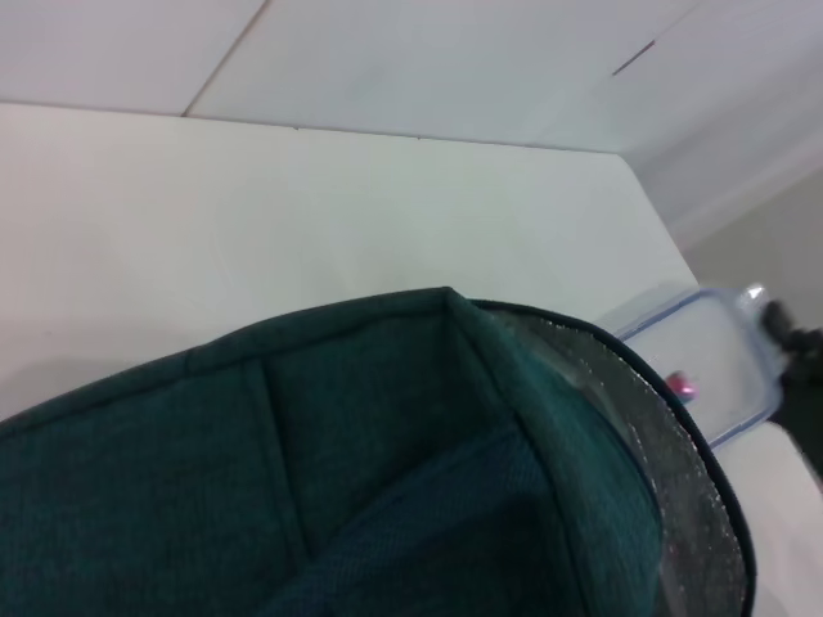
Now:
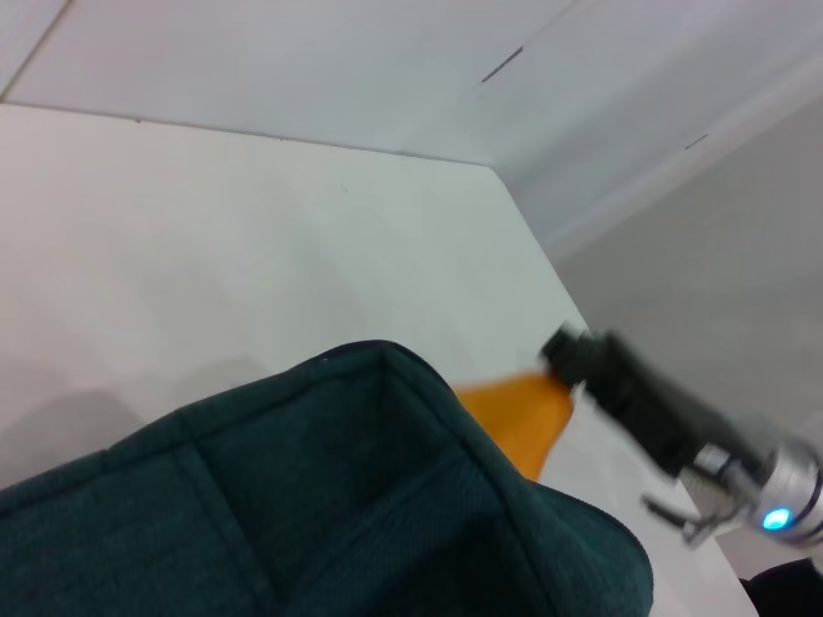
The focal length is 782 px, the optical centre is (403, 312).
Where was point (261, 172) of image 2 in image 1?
[401, 169]
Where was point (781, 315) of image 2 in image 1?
out of view
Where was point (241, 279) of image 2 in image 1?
[384, 268]
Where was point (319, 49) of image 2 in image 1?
[458, 56]
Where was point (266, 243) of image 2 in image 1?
[406, 235]
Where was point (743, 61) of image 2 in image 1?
out of view
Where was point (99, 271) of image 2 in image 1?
[268, 262]
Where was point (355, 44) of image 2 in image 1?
[491, 49]
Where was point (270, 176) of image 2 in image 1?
[409, 173]
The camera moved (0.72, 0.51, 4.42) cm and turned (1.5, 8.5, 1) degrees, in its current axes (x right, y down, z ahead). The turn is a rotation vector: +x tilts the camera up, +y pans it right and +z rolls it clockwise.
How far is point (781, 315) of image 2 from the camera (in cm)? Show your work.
In image 1: out of view, so can't triangulate
Depth by eye: about 140.7 cm
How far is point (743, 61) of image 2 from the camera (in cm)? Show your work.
In image 1: out of view, so can't triangulate
Depth by eye: about 94.5 cm
